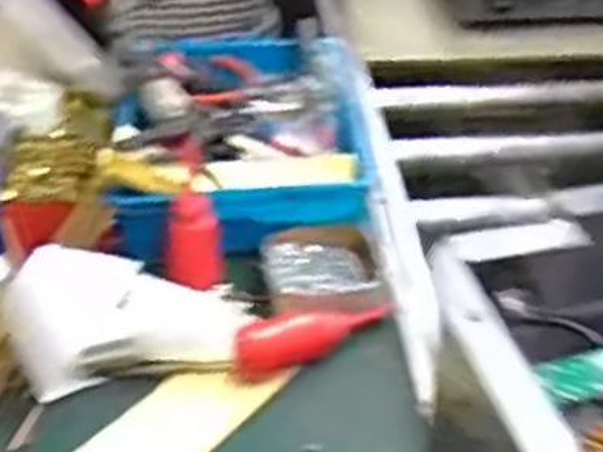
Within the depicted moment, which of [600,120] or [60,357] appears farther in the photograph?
[600,120]

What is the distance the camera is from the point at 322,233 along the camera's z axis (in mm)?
994

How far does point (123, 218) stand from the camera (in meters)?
0.97

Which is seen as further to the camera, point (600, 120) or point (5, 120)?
point (600, 120)

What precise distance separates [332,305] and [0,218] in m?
0.34

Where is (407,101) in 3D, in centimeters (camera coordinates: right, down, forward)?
(15.4, -18.1, 139.3)

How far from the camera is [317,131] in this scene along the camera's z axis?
1.15 metres

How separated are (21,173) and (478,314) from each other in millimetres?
710

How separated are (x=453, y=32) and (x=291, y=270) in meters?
0.81

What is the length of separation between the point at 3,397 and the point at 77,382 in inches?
2.47

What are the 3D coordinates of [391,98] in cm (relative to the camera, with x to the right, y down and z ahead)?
(12.9, -18.2, 136.8)

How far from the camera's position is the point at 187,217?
0.95 m

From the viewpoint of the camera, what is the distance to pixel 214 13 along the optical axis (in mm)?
1649

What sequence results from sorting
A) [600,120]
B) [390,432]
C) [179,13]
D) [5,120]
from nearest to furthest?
[390,432] → [5,120] → [600,120] → [179,13]

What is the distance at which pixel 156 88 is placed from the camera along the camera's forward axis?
42.90 inches

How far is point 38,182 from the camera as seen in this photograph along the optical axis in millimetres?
1057

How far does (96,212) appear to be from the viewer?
0.99m

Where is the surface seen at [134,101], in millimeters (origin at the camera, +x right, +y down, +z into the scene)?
(-188, -141, 1106)

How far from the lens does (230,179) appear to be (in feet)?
3.43

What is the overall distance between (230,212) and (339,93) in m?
0.28

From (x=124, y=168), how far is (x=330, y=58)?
1.151 feet

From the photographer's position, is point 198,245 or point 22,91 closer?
point 198,245

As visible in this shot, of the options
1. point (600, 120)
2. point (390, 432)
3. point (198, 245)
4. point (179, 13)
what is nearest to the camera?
point (390, 432)
